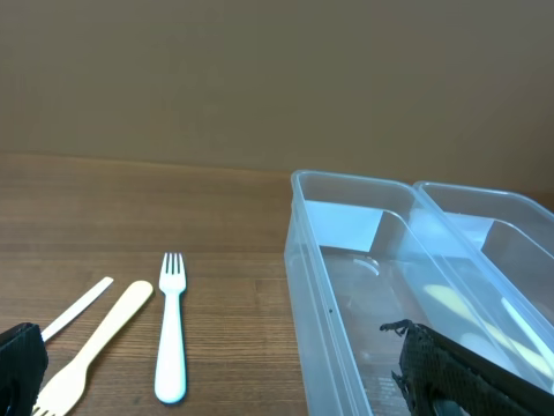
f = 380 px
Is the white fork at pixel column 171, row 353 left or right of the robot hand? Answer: Left.
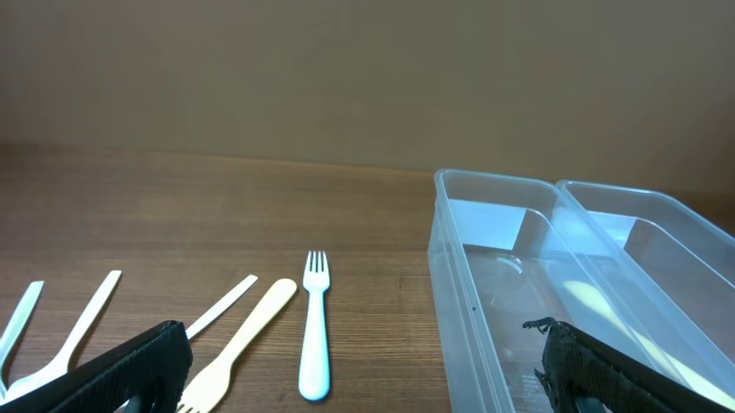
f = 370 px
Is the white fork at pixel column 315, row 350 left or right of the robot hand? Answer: Left.
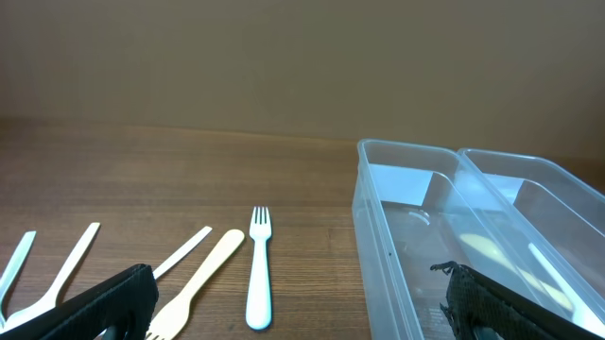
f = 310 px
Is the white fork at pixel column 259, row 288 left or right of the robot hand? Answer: Left.
